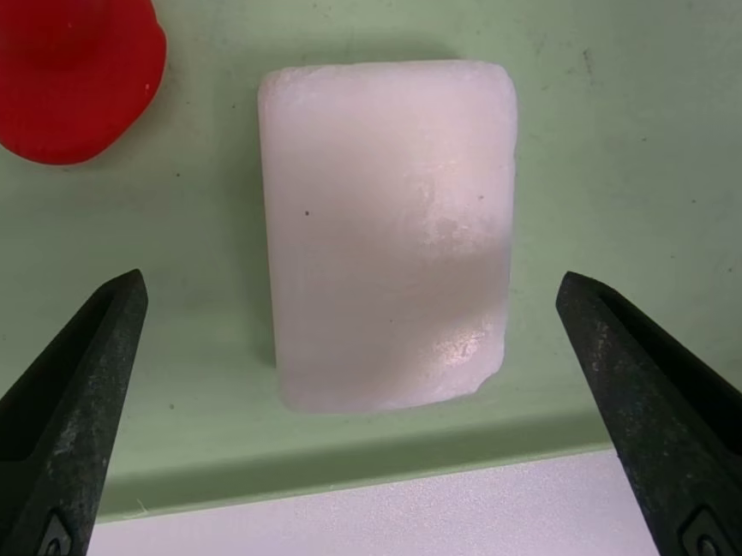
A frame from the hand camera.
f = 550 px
Input: In the real world, how wide is the white soap bar @ (386, 230) in mm? Roughly is fine. Digits only.
Output: 59
Input: What would the white soap bar @ (386, 230) measure tip to tip in mm? Roughly is fine. Digits only.
Output: 84
Input: What depth would a depth sensor at the camera report for the white soap bar @ (386, 230) in mm? Roughly is fine. Digits only.
Output: 129
